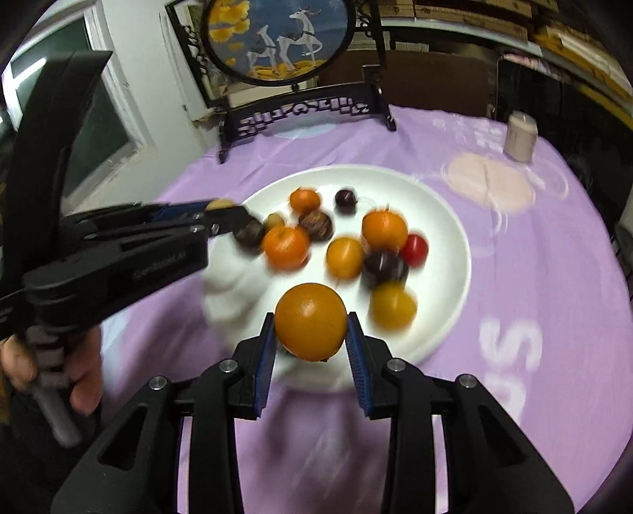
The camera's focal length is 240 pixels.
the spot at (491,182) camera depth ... 0.278 meters
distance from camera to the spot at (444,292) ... 0.178 meters
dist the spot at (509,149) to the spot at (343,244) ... 0.408 meters
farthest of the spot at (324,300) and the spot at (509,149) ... the spot at (509,149)
